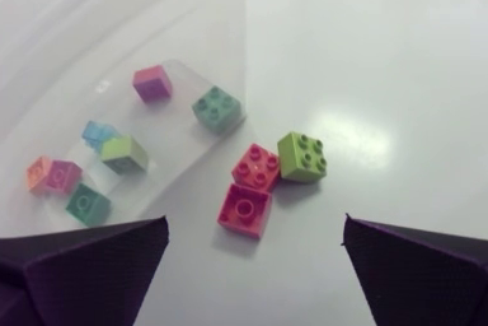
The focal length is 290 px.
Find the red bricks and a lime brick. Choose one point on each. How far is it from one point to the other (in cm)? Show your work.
Red bricks: at (245, 209), depth ~ 21.3 cm
Lime brick: at (303, 155), depth ~ 20.7 cm
Offset in the image plane ~ 5.8 cm
Depth offset = 21.3 - 20.7 = 0.6 cm
Distance = sqrt(offset in the image plane**2 + depth offset**2) = sqrt(5.8**2 + 0.6**2) = 5.8 cm
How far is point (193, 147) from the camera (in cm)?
24.3
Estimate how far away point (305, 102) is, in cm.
27.1
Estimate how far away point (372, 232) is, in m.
0.084
